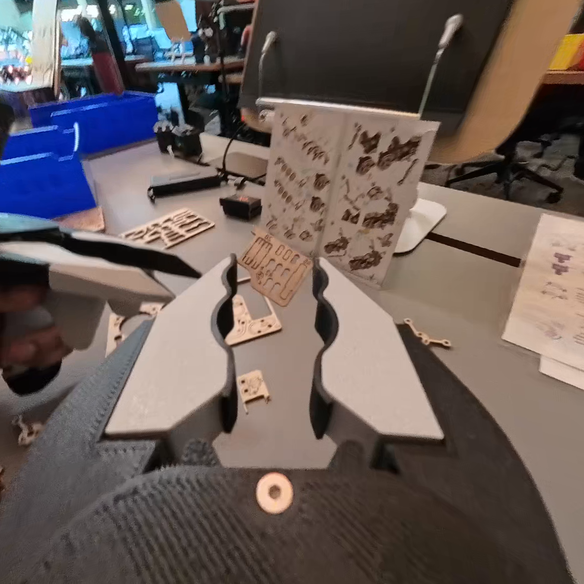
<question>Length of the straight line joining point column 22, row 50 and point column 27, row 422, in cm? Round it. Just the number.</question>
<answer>634</answer>
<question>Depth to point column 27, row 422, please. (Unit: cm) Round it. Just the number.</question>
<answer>23</answer>
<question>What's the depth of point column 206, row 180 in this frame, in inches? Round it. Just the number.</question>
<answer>22</answer>
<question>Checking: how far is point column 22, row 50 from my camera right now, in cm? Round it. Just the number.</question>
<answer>399</answer>
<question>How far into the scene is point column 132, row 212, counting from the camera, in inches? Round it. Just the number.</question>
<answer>20</answer>
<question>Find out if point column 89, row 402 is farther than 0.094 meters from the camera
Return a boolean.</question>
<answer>False</answer>
